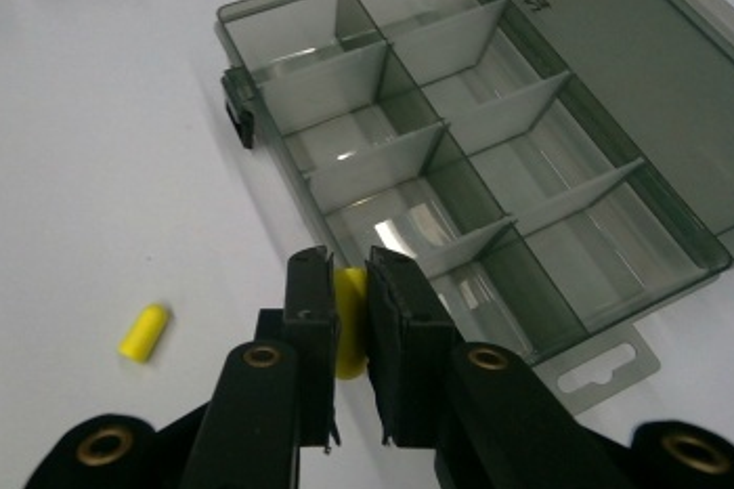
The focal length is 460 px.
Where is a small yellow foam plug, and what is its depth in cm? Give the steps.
Location: (137, 347)
Edge pixels: (132, 357), (158, 304)
Span in the image = sqrt((158 - 132)^2 + (357 - 304)^2) = 59 px
Real span: about 2.3 cm
Distance = focal length * real span / span in the image = 460 * 2.3 / 59 = 17.9 cm
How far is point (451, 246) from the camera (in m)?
0.17
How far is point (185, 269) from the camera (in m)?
0.21
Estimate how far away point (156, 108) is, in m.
0.24
